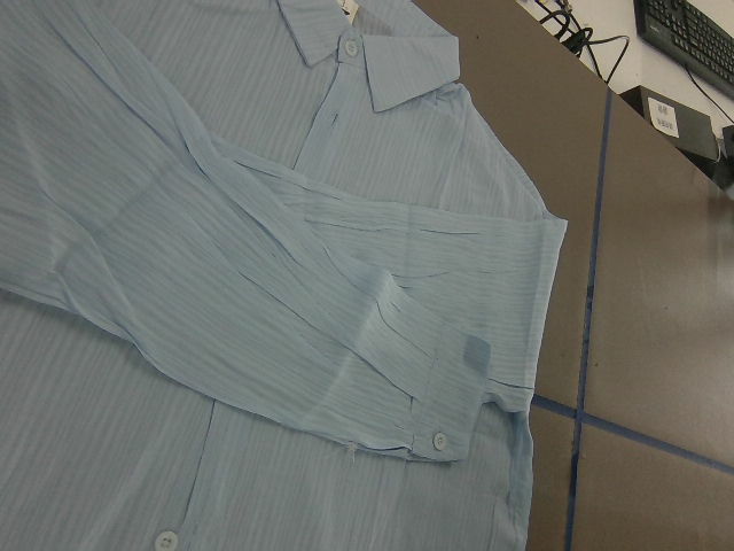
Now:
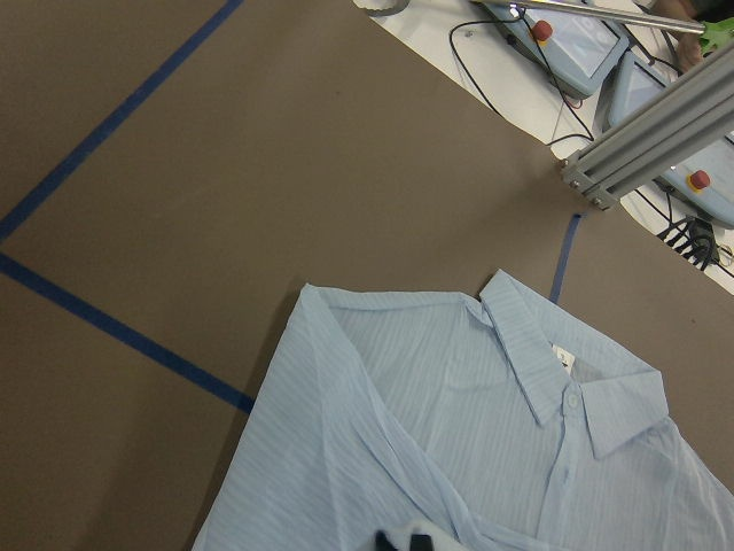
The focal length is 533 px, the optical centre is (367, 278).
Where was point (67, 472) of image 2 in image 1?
out of view
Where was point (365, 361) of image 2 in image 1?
out of view
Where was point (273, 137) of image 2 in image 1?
out of view
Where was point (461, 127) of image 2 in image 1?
out of view
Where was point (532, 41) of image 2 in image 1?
out of view
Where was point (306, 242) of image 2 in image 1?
out of view
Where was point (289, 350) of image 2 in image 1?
out of view
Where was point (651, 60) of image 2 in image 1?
out of view
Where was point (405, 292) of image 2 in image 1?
out of view
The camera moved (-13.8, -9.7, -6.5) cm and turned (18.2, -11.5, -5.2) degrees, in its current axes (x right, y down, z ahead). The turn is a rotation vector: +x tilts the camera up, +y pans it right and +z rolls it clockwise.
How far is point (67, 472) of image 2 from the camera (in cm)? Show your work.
Match in image 1: out of view, so can't triangulate
Depth by eye ≈ 29.7 cm
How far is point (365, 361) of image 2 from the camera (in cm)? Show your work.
Match in image 1: out of view, so can't triangulate
Depth by eye ≈ 40.3 cm
